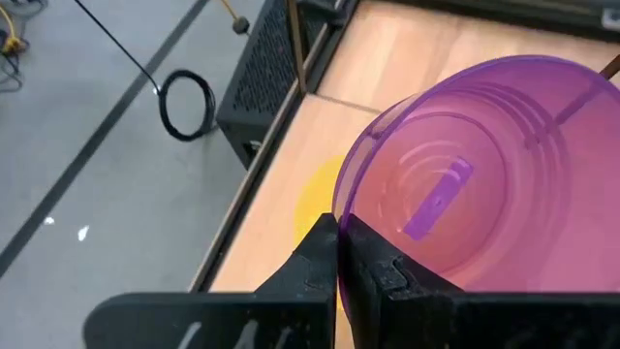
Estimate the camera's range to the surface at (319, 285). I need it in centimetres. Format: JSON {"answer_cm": 6}
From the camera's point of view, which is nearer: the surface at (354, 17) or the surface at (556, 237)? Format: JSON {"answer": "surface at (556, 237)"}
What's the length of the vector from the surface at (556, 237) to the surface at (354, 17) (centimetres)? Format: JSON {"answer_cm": 35}
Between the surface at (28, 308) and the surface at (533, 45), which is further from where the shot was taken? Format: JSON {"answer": "surface at (28, 308)"}
